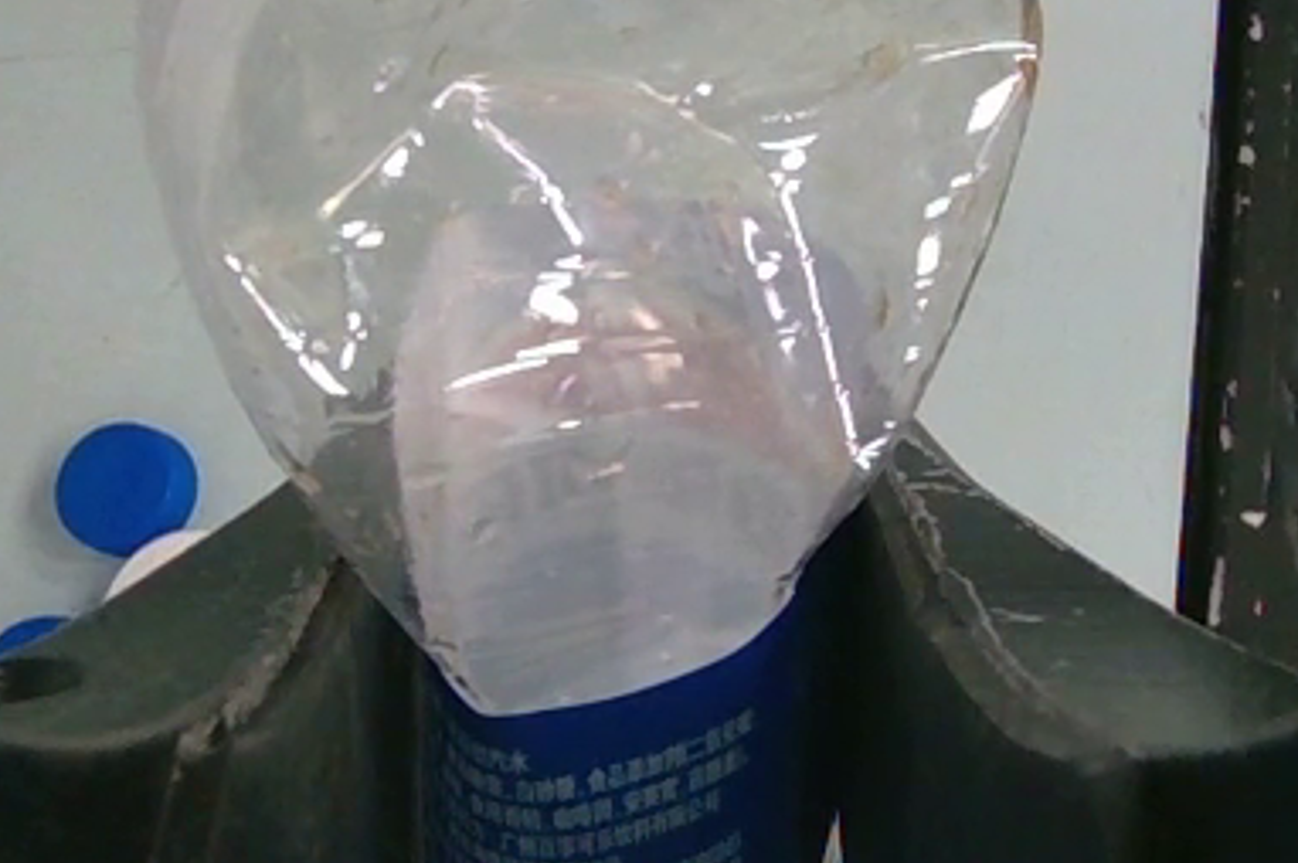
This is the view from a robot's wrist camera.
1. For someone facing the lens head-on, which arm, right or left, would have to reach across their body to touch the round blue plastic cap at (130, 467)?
Left
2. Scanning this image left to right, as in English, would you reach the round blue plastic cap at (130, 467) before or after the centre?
Before
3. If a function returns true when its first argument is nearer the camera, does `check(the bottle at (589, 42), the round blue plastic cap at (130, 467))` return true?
Yes
